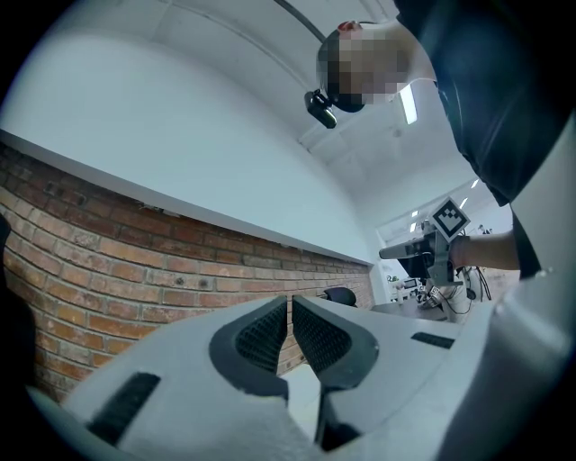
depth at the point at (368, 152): 6.7 ft
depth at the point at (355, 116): 4.2 ft
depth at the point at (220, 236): 1.9 ft
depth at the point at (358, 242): 5.8 ft
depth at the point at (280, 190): 2.6 ft
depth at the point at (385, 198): 7.6 ft
